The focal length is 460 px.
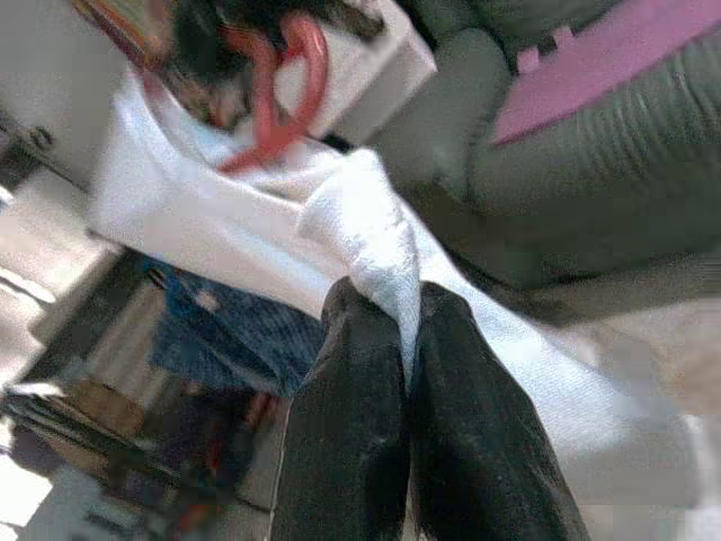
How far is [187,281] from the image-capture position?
2.892 feet

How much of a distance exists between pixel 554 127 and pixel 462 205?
0.230 m

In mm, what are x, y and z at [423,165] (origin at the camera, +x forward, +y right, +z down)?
(935, 121, -216)

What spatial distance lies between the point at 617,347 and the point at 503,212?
354 millimetres

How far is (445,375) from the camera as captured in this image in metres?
0.064

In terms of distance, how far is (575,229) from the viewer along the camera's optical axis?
88.7cm

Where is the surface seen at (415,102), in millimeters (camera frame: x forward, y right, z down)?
(1098, 123, -406)

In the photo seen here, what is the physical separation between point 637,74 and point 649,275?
41.7cm

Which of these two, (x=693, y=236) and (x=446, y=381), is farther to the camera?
(x=693, y=236)

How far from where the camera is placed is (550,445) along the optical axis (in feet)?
0.204

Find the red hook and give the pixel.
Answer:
[283,102]

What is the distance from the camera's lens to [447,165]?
92.7 centimetres

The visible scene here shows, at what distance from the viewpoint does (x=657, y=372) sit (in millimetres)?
837

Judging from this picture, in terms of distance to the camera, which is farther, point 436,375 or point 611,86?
point 611,86

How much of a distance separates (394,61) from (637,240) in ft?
2.210

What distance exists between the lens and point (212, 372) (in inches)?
36.33

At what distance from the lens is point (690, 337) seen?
830 millimetres

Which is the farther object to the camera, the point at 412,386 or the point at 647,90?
the point at 647,90

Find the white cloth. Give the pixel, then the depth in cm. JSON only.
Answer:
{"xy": [366, 231], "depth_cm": 8.1}
